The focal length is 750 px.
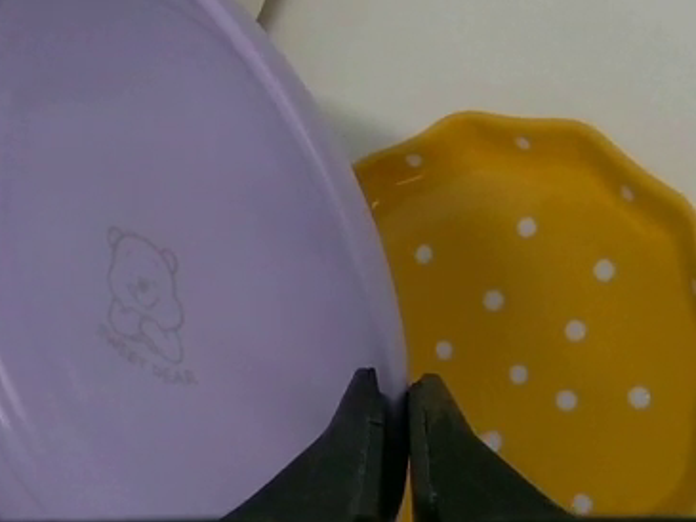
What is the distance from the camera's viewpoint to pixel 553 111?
305mm

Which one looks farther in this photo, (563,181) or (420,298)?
(420,298)

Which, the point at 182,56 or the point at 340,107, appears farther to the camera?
the point at 340,107

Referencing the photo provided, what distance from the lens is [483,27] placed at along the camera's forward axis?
32.8cm

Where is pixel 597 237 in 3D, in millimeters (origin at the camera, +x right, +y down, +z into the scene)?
(95, -9, 278)

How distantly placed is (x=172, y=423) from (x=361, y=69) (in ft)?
0.699

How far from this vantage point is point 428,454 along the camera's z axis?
9.9 centimetres

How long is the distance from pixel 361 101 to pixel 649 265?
15.8 centimetres

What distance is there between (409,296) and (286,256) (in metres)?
0.161

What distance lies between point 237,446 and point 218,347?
1.01 inches

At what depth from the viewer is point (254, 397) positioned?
0.598 ft

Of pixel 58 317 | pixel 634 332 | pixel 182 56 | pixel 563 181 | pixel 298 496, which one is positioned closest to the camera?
pixel 298 496

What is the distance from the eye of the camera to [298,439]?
174 mm

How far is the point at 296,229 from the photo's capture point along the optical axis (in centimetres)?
16.0

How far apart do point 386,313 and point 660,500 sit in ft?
0.557

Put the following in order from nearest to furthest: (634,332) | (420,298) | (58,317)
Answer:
(58,317), (634,332), (420,298)

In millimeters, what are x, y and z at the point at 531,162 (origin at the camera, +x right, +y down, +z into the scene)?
(73, -39, 294)

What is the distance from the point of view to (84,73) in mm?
190

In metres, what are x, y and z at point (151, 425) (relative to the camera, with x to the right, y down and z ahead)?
(-0.054, 0.045, 0.210)

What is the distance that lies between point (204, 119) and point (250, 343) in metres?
0.052

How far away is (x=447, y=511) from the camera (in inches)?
3.09

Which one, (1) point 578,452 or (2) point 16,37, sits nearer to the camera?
(2) point 16,37

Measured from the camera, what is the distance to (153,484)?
0.694ft
